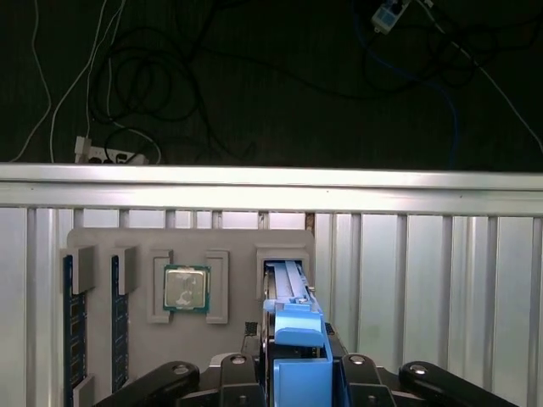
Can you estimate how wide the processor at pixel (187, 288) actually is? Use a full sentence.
Measured across, the processor at pixel (187, 288) comes to 0.035 meters.

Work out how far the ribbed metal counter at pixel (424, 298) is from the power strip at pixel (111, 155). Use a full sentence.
Measured in 3D, the distance from the ribbed metal counter at pixel (424, 298) to the power strip at pixel (111, 155) is 1.074 meters.

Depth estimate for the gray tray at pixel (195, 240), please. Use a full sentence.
Seen from the camera, the gray tray at pixel (195, 240) lies at a depth of 0.276 meters.

